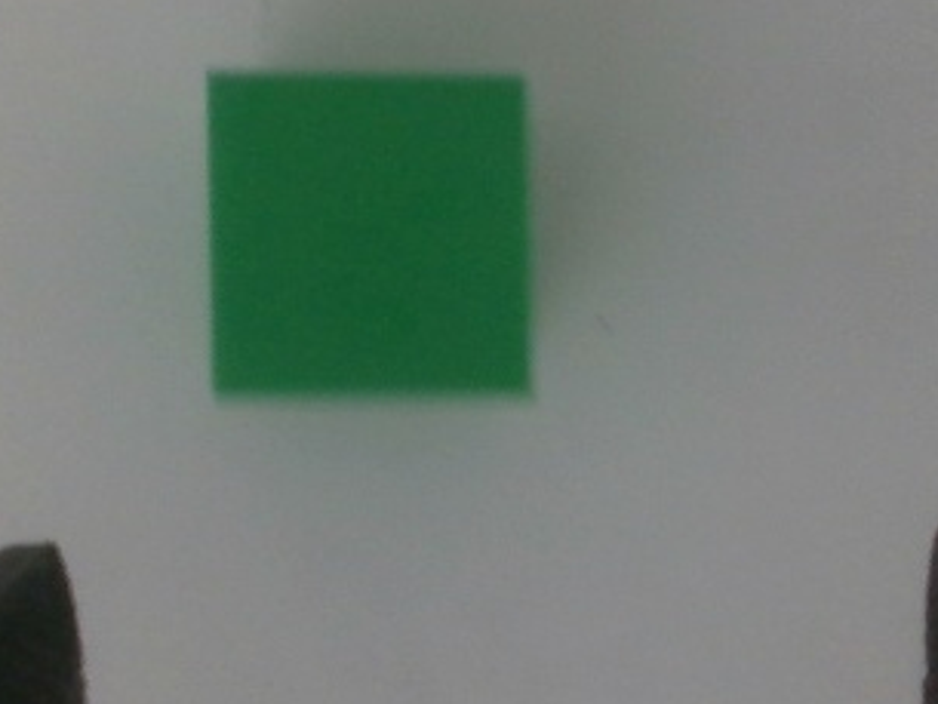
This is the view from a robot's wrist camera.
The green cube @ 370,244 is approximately 0.049 metres in width.
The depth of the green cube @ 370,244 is 0.214 metres.
